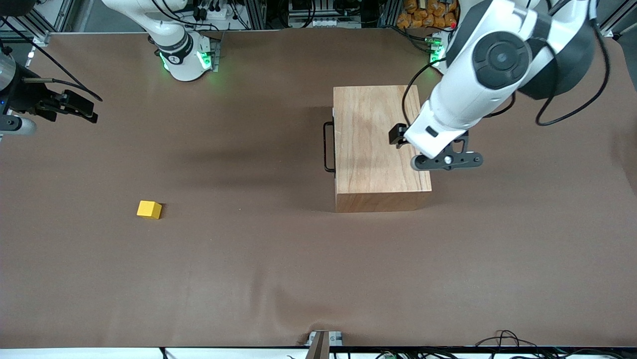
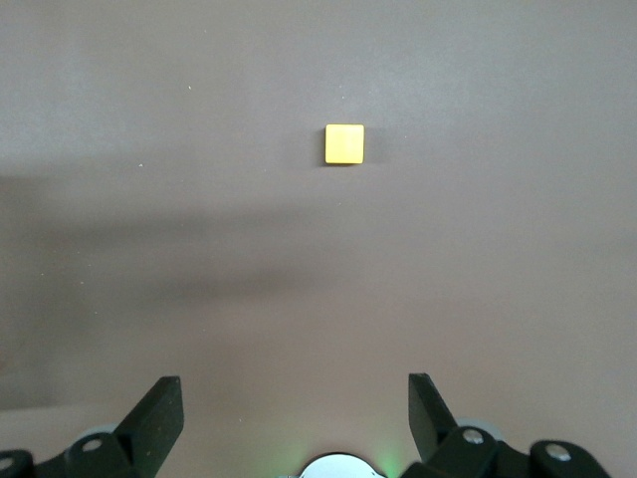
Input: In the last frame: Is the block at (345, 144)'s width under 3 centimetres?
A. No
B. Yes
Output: A
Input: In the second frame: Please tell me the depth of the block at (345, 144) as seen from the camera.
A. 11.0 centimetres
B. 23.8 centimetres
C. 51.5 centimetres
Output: C
